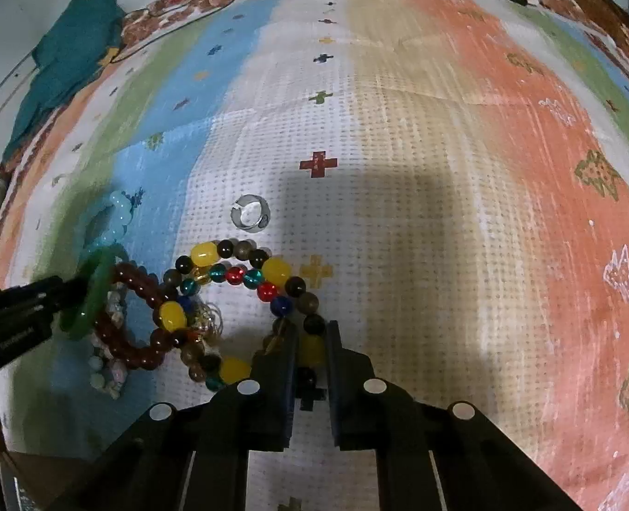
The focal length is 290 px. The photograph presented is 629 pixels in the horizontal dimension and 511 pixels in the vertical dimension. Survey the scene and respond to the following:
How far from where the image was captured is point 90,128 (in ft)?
0.894

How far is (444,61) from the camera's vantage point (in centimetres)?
17.6

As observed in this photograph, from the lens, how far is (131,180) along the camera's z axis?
0.192 meters

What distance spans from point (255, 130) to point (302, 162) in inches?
1.93

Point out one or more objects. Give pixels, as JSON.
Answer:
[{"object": "multicoloured bead bracelet", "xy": [242, 275]}, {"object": "silver ring", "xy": [250, 213]}]

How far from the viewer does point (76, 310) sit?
12.4 cm

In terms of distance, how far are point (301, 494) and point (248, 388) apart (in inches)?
2.52

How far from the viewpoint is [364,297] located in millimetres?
119

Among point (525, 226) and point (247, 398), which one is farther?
point (525, 226)

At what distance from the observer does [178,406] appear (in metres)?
0.115

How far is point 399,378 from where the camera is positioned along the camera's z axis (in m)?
0.102

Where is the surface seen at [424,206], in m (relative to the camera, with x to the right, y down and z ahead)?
(0.053, -0.024, 0.129)

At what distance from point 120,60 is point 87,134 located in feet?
1.043

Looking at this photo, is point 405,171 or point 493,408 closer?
point 493,408

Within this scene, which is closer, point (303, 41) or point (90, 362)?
point (90, 362)

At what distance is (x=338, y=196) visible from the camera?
0.140 m

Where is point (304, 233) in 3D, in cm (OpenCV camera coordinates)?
(-0.5, -1.0, 13.6)
